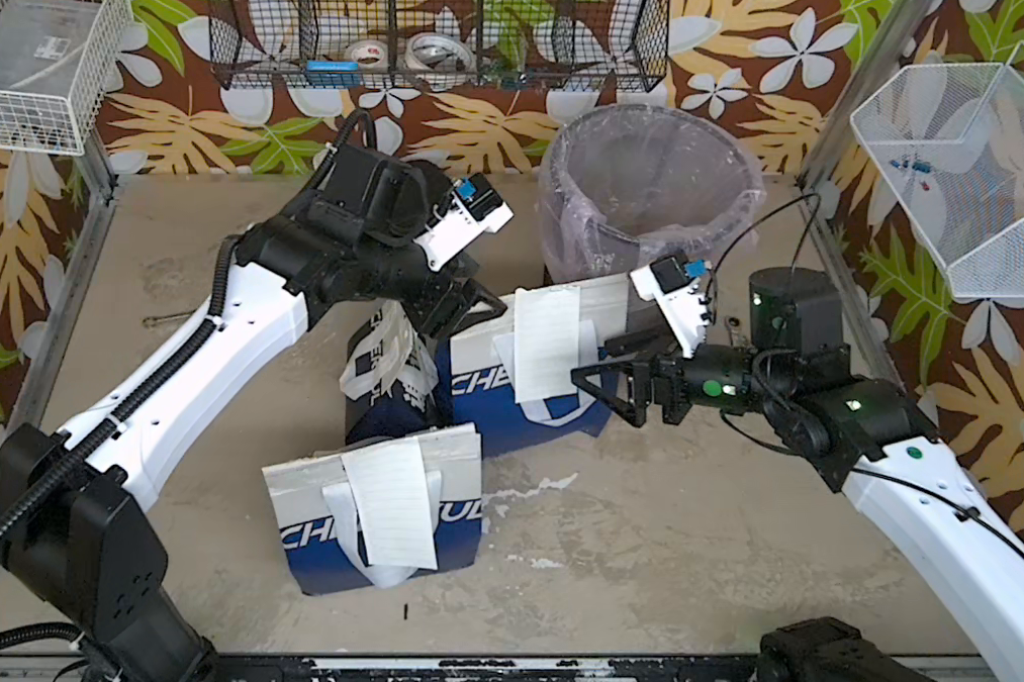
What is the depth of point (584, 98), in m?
1.150
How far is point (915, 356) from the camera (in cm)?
100.7
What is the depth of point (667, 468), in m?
0.927
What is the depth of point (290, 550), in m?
0.715
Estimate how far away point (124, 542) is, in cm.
43.7
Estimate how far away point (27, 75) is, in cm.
83.7
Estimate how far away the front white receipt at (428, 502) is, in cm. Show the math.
Actual span: about 12.7 cm
Endpoints: (419, 435), (437, 568)
Span in pixels = sqrt((437 - 419)^2 + (568 - 435)^2) = 134 px
Focal length: about 740 px
Depth = focal length * actual span / span in pixels = 740 * 12.7 / 134 = 70.1 cm
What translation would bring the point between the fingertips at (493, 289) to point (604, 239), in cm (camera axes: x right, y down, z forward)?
12.7, -5.2, 5.1
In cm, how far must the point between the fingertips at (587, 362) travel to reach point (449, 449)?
17.0
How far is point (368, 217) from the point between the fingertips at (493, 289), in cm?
19.4
